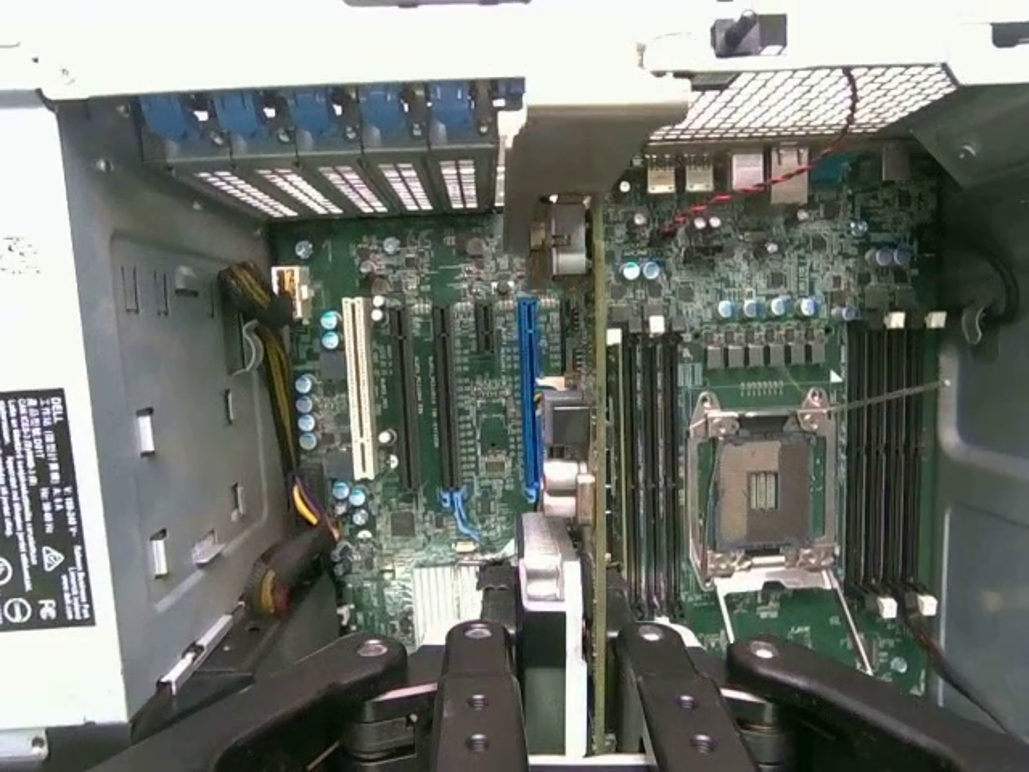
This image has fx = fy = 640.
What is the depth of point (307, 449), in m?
0.303
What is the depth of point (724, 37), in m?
0.155
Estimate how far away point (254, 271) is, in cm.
23.9
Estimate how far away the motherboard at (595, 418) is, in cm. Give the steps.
Actual span ≈ 31.7 cm
Endpoints: (298, 411), (932, 426)
Span in the image = √((932 - 298)² + (426 - 411)²) = 634 px
Distance from the camera = focal length · actual span / span in the image = 640 · 31.7 / 634 = 32.0 cm
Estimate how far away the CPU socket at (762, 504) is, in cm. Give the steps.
Actual span ≈ 8.2 cm
Endpoints: (760, 409), (765, 570)
Span in the image = √((765 - 760)² + (570 - 409)²) = 161 px
Distance from the camera = focal length · actual span / span in the image = 640 · 8.2 / 161 = 32.6 cm
